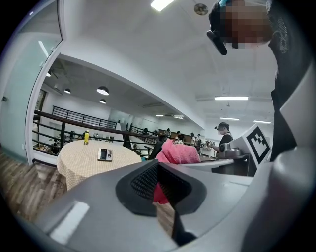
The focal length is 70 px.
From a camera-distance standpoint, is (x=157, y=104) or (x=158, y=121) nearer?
(x=157, y=104)

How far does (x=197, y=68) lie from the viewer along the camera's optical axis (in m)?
2.354

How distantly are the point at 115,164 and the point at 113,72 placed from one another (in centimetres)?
189.1

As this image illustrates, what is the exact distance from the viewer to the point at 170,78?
2.818m

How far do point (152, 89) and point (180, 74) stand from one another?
6.448ft

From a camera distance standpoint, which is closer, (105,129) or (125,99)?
(105,129)

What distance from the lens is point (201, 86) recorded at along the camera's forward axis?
3327mm

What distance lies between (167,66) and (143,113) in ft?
21.606

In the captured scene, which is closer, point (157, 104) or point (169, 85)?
point (169, 85)

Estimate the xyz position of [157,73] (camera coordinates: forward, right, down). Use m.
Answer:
(2.330, -0.016, -1.876)

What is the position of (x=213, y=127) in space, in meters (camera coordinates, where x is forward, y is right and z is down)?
(5.812, 4.915, 0.152)

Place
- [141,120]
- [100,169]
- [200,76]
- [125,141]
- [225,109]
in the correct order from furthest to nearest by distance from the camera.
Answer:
[141,120], [225,109], [200,76], [125,141], [100,169]

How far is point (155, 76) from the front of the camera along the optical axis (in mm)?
2248

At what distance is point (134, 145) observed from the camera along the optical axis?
6.902 meters

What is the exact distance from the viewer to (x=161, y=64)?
2.418 m

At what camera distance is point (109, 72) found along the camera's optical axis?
4.412 feet

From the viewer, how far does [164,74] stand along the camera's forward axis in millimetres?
2589

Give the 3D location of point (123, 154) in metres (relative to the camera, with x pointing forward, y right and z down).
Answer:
(1.024, -0.518, 0.426)

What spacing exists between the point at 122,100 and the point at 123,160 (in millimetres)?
7566

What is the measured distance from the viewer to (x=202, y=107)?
5.327 meters

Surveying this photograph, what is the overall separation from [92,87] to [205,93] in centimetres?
842.4

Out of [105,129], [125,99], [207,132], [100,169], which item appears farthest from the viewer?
[125,99]

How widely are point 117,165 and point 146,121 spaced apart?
7724 millimetres
